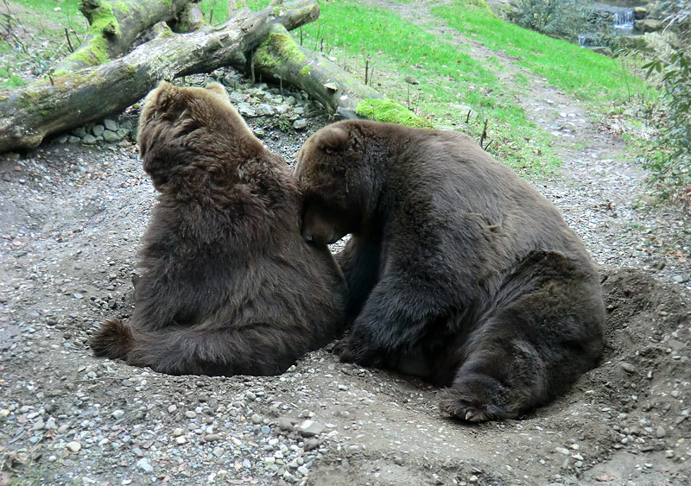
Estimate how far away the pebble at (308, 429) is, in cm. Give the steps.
Edges: (297, 432), (323, 425)
Physical size ≈ 17.1 cm
Size in pixels = √((323 - 297)² + (432 - 425)²) = 27 px
Focal length ≈ 640 px
Distance = focal length × physical size / size in pixels = 640 × 17.1 / 27 = 405.3 cm
